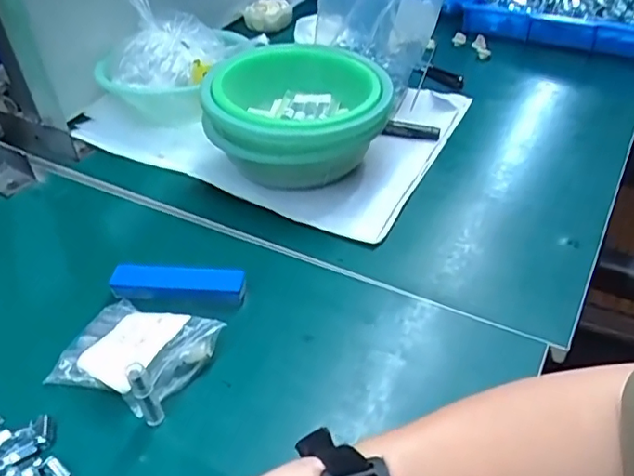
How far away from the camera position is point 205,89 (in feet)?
1.86

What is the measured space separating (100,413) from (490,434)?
27.1 cm

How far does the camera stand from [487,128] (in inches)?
26.71

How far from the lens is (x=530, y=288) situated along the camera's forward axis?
1.580 ft

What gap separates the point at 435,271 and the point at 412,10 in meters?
0.35

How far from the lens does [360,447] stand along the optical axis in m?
0.32

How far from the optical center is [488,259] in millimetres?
510

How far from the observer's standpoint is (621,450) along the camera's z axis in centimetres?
31.0

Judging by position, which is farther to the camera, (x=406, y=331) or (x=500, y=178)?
(x=500, y=178)

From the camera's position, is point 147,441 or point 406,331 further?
point 406,331

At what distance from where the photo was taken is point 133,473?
1.243 feet

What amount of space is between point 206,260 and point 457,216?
0.24 meters

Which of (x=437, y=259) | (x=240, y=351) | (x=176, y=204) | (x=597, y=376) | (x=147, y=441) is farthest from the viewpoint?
(x=176, y=204)

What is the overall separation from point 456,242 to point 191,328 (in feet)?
0.81

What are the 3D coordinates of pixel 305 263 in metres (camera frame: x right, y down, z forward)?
(-0.010, 0.023, 0.516)

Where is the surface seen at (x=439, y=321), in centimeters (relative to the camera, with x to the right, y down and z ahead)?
(9.7, 6.6, 45.8)

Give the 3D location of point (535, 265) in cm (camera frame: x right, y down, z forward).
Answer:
(19.1, 2.4, 50.8)

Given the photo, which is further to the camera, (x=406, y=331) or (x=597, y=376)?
(x=406, y=331)

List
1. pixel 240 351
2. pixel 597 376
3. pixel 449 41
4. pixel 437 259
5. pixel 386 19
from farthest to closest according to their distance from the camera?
pixel 449 41 → pixel 386 19 → pixel 437 259 → pixel 240 351 → pixel 597 376

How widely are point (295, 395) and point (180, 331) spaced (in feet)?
0.33

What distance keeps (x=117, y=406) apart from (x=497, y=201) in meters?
0.39

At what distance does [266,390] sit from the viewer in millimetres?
420

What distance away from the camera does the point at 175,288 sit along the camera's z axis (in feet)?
1.57
